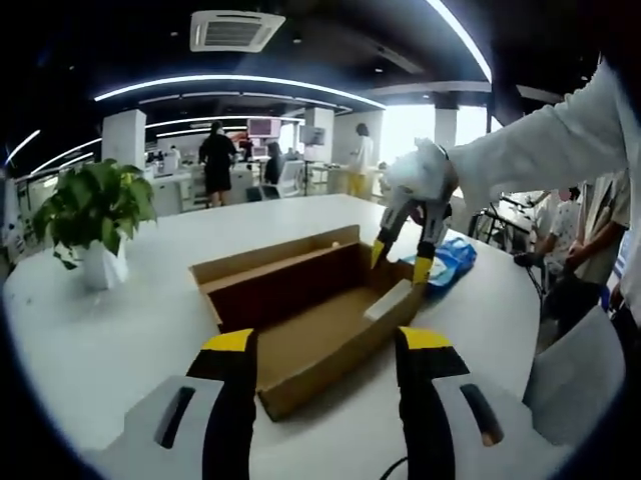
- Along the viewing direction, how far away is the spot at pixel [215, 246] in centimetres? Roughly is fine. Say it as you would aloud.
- Fifty-four centimetres.
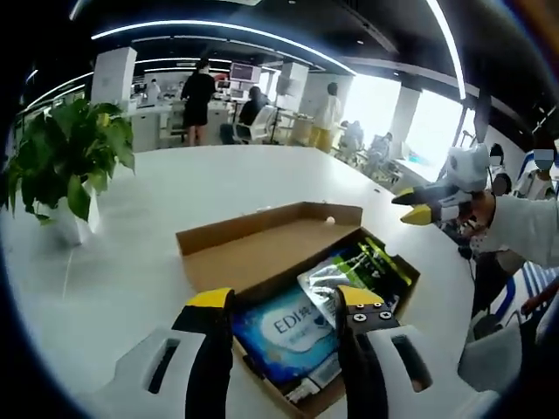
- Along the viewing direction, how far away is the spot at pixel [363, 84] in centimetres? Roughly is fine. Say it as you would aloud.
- Four hundred fifteen centimetres.
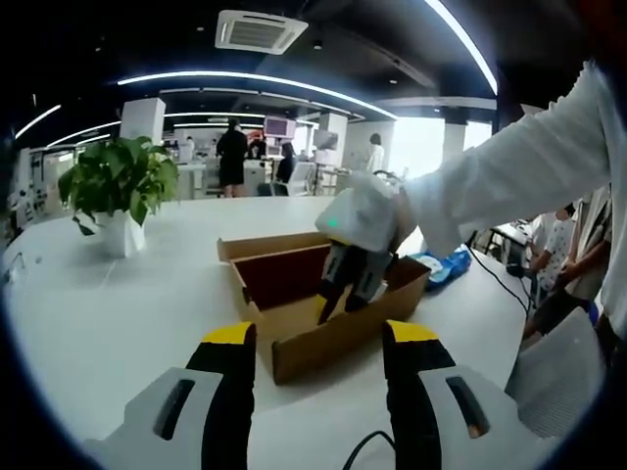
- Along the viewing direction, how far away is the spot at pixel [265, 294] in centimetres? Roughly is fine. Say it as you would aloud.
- Thirty-two centimetres.
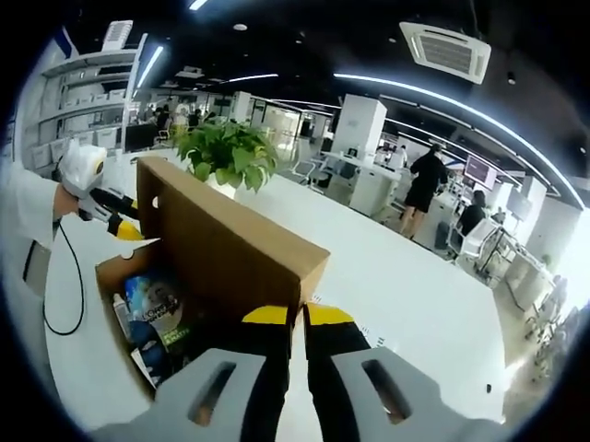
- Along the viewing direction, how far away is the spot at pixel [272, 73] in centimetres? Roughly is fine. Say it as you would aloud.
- Four hundred nineteen centimetres.
